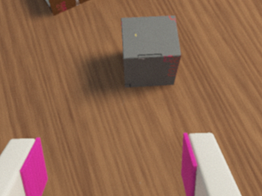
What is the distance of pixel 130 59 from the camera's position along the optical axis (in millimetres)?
339

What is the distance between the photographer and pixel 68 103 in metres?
0.393

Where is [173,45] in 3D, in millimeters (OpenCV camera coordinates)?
(48, -60, 344)

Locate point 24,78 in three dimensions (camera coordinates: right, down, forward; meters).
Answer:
(-0.142, -0.025, 0.409)

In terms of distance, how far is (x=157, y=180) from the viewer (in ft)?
1.144

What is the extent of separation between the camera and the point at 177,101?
0.392 meters

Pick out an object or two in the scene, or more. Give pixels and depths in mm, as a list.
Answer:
- box (150,50): 341 mm

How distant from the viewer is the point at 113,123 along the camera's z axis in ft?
1.246

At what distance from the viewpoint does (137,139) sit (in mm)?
371

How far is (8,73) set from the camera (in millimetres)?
412

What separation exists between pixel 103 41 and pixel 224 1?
19.8cm

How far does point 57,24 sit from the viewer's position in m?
0.447
